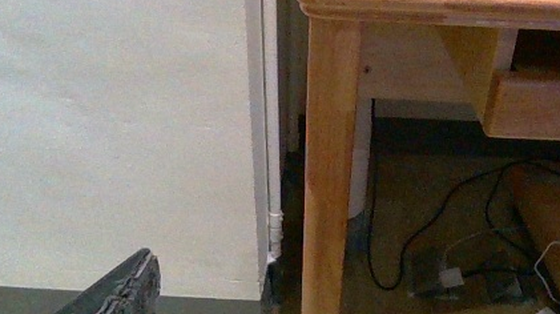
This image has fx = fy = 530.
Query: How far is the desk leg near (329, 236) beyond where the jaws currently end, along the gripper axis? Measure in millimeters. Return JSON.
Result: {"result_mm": 293}
